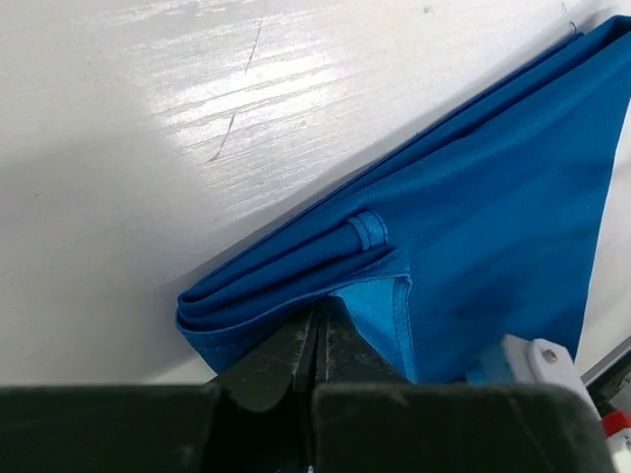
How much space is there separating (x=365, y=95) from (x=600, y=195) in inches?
6.31

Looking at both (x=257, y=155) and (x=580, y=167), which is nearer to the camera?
(x=257, y=155)

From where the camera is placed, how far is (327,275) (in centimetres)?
13.0

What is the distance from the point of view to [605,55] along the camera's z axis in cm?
15.8

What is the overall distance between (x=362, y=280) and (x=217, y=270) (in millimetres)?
42

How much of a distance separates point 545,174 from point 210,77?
144 mm

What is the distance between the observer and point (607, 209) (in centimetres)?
24.9

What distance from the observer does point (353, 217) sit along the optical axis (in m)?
0.132

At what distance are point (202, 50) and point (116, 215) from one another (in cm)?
4.0

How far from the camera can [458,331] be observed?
20.5cm

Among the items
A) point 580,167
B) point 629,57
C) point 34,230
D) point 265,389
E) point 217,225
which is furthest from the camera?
point 580,167

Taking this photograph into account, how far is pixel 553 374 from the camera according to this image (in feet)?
0.537

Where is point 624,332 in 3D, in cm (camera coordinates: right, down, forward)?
(30.5, 9.4, 42.9)

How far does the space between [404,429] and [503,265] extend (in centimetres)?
18.9

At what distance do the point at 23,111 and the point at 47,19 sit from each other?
1.7 centimetres

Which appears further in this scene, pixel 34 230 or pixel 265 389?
pixel 34 230

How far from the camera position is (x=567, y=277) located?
24.5 centimetres

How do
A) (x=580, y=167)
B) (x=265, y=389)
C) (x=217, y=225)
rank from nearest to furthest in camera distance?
(x=265, y=389)
(x=217, y=225)
(x=580, y=167)

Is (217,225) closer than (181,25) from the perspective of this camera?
No

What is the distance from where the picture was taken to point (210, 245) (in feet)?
0.394

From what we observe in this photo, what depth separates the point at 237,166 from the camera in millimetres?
113

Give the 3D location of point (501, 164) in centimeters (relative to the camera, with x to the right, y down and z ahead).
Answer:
(6.7, -2.6, 16.2)

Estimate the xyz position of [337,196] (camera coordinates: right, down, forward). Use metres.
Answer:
(0.006, -0.011, 0.132)
